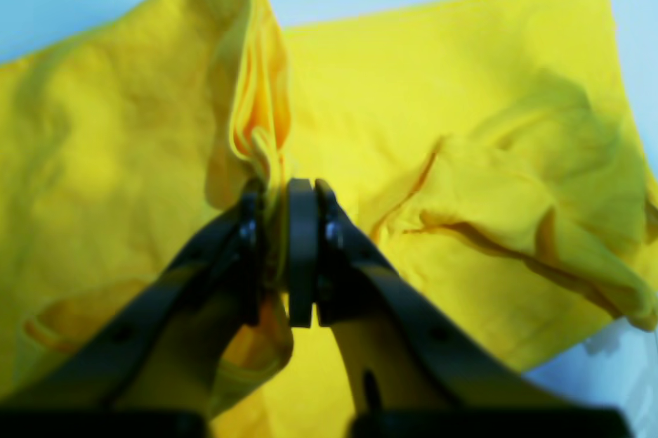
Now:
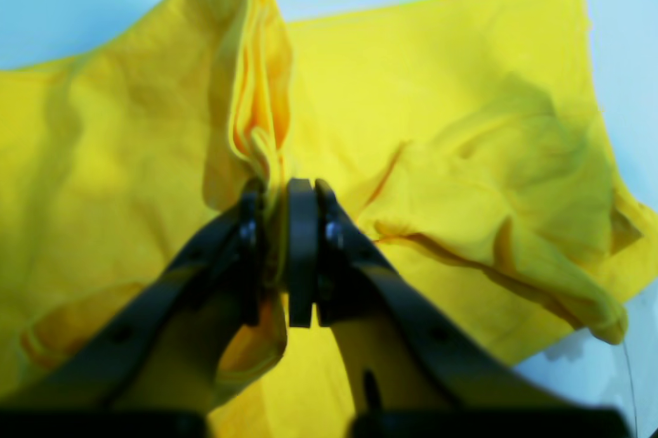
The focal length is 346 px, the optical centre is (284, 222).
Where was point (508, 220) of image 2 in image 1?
[551, 210]
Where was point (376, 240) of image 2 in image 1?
[417, 231]
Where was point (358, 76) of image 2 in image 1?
[399, 71]
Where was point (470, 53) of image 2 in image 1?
[505, 48]
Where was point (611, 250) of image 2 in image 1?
[646, 241]
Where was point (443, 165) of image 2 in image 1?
[485, 156]
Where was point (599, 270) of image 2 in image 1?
[635, 260]
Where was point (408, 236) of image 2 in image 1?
[452, 226]
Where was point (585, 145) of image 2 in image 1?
[618, 138]
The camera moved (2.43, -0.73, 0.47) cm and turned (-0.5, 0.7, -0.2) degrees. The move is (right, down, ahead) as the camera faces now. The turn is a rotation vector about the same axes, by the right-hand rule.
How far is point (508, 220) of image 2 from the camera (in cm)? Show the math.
Same point in image 1: (551, 210)
Lens distortion: small
Without the rotation = (551, 210) rotated by (0.5, -0.7, 0.2) degrees = (544, 208)
Shift in x = 544 - 508 = 36 px
Pixels from centre = 544 - 284 = 260 px
Depth = (focal length × move right - pixels from centre × move ahead) / shift = (346 × 2.43 - 260 × 0.47) / 36 = (840.78 - 122.2) / 36 = 718.58 / 36 = 20.0 cm
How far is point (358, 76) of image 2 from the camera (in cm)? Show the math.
Same point in image 1: (399, 71)
Lens distortion: small
Without the rotation = (399, 71) rotated by (0.5, -0.7, 0.2) degrees = (395, 68)
Shift in x = 395 - 358 = 37 px
Pixels from centre = 395 - 284 = 111 px
Depth = (focal length × move right - pixels from centre × move ahead) / shift = (346 × 2.43 - 111 × 0.47) / 37 = (840.78 - 52.17) / 37 = 788.61 / 37 = 21.3 cm
